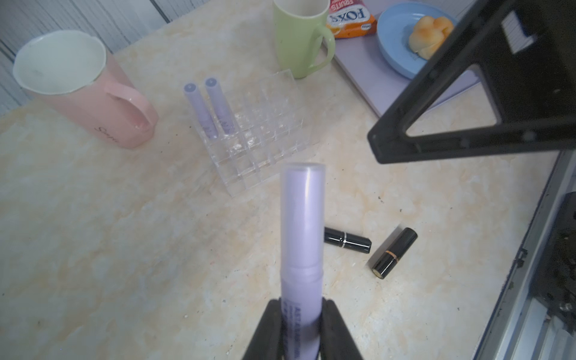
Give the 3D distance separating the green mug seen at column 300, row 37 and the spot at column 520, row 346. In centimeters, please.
48.6 cm
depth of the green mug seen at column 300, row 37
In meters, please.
0.290 m
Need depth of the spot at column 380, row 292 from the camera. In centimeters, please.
26.5 cm
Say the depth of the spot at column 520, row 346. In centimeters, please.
25.8 cm
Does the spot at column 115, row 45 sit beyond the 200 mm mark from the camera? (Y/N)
Y
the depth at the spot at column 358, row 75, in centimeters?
37.0 cm
